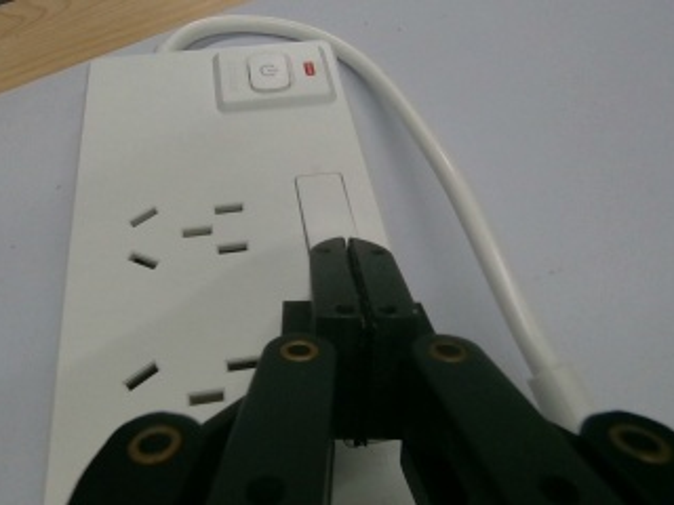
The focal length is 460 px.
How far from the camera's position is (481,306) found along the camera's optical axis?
0.146 m

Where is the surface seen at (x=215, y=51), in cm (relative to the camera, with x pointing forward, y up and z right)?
(15.6, 7.0, -4.3)

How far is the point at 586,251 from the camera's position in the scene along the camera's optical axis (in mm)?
161

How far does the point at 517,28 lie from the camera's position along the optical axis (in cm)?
22.2

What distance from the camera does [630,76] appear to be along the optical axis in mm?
210

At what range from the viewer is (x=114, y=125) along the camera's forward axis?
0.444ft

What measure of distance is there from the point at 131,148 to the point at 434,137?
0.096 m

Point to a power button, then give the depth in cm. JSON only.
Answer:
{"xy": [272, 72], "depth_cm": 15.0}

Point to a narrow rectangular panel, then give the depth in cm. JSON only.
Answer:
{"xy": [323, 198], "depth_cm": 13.0}

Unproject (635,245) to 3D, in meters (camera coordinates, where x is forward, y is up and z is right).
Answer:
(0.164, 0.003, 0.101)

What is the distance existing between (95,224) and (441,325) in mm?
104

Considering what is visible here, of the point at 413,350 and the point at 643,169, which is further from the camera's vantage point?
the point at 643,169

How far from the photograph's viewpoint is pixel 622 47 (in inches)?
8.69

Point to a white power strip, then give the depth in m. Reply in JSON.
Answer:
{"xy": [169, 274], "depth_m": 0.113}

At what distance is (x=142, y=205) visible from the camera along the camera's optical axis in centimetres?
12.2

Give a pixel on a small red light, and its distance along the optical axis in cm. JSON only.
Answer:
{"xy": [308, 70], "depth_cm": 15.3}

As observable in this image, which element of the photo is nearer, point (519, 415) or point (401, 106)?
point (519, 415)

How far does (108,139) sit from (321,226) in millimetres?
71

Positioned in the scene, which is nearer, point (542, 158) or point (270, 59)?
point (270, 59)

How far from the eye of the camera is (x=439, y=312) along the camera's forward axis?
0.471 feet

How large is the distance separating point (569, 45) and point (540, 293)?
0.442ft
